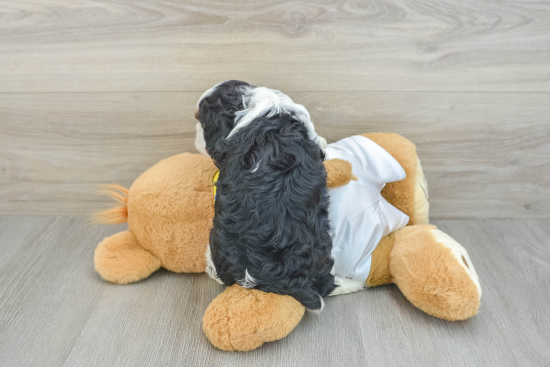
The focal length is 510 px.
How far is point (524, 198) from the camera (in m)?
0.795
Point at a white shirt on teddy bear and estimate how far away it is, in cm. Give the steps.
Location: (361, 205)
Endpoints: (354, 279), (368, 139)
Size in the image = √((368 - 354)² + (279 - 139)²) = 141 px
Physical size ≈ 17.4 cm
Depth = focal length × physical size / size in the image = 510 × 17.4 / 141 = 62.9 cm
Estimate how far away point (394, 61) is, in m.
0.706
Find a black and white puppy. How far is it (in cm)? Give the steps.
Location: (266, 193)
Endpoints: (241, 82), (308, 308)
Size in the image = √((308 - 241)² + (308 - 82)²) = 236 px
Physical size ≈ 25.3 cm
Depth = focal length × physical size / size in the image = 510 × 25.3 / 236 = 54.7 cm
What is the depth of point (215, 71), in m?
0.717
